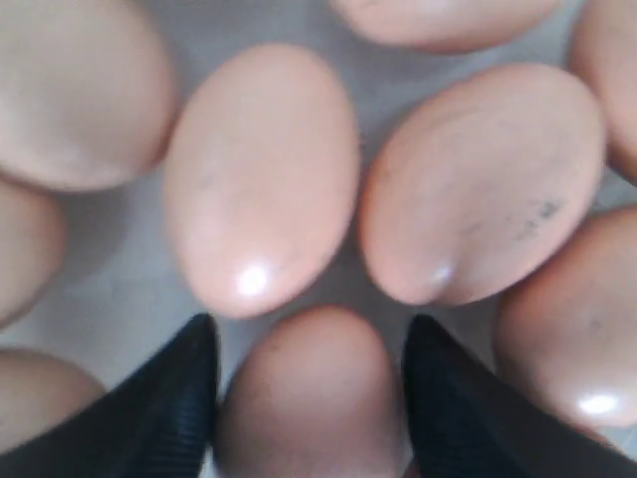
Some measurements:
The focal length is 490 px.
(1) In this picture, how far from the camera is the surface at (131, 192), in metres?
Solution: The surface at (131, 192) sits about 0.133 metres away.
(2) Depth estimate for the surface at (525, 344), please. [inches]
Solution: Estimated at 4.3 inches.
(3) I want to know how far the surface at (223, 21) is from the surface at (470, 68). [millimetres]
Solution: The distance is about 68 millimetres.
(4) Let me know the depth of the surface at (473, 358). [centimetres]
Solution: Looks like 9.6 centimetres.
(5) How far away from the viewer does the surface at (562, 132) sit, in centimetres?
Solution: About 9.2 centimetres.
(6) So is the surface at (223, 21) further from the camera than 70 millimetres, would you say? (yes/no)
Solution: yes
